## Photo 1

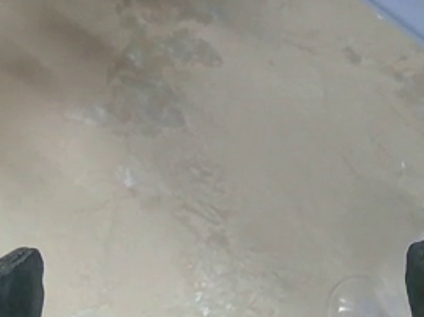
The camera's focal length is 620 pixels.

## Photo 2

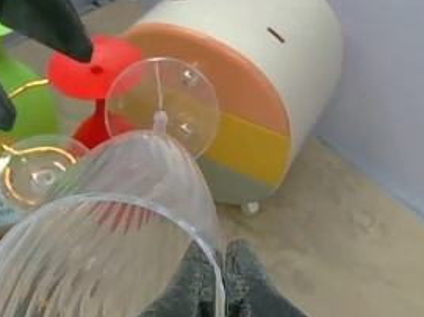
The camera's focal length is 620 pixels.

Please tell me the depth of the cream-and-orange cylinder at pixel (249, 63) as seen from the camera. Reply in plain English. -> The cream-and-orange cylinder at pixel (249, 63) is at a depth of 60.0 centimeters.
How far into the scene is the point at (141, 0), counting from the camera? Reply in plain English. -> Along the camera's viewing axis, the point at (141, 0) is 106.6 centimeters out.
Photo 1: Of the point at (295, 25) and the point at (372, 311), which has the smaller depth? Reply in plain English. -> The point at (295, 25) and the point at (372, 311) differ in depth, and the closer of them is the point at (372, 311).
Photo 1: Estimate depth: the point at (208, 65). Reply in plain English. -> The point at (208, 65) lies at roughly 64.8 centimeters from the camera.
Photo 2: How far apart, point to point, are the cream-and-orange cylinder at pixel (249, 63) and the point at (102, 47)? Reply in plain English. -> distance from the cream-and-orange cylinder at pixel (249, 63) to the point at (102, 47) is roughly 15.7 centimeters
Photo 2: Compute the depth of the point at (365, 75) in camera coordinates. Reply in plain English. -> The point at (365, 75) has a depth from the camera of 77.4 centimeters.
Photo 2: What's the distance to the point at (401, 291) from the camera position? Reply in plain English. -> The camera is separated from the point at (401, 291) by 71.9 centimeters.
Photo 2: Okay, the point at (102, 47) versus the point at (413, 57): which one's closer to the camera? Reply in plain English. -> Of the point at (413, 57) and the point at (102, 47), the one nearer the lens is the point at (102, 47).
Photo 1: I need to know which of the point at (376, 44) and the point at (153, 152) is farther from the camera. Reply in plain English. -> Of the point at (376, 44) and the point at (153, 152), the more remote from the camera is the point at (376, 44).
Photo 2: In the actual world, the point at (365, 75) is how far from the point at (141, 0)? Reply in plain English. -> The point at (365, 75) and the point at (141, 0) are 45.9 centimeters apart.
